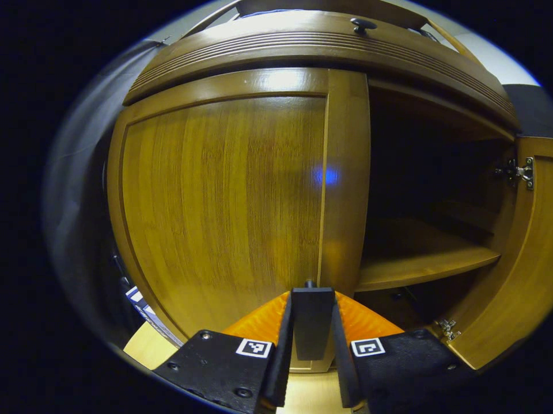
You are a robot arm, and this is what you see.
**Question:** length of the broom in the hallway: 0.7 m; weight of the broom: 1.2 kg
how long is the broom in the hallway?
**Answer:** 0.7 m

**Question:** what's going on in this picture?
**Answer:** a gripper with orange and black fingers is in front of a wooden cabinet that has one door closed and the other open.

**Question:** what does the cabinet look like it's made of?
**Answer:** brown wood

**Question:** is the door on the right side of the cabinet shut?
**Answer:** no, the right door is open.

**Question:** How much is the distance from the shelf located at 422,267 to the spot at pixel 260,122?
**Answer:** 22.3 cm

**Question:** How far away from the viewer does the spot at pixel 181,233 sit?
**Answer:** 14.3 cm

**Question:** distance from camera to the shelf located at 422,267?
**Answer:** 14.4 cm

